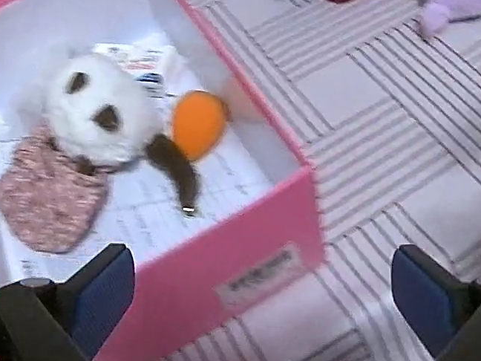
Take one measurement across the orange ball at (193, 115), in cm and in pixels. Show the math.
True size ≈ 4.1 cm
Opposite edges: (180, 99), (215, 143)
Size in pixels = √((215 - 180)² + (143 - 99)²) = 56 px
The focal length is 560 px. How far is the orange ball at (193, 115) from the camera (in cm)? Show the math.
Distance from the camera = focal length · true size / size in pixels = 560 · 4.1 / 56 = 41.0 cm
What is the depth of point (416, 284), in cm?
13.3
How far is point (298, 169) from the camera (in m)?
0.276
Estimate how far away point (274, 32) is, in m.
0.486
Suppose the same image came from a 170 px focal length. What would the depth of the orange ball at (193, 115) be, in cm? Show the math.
Distance from the camera = focal length · true size / size in pixels = 170 · 4.1 / 56 = 12.4 cm
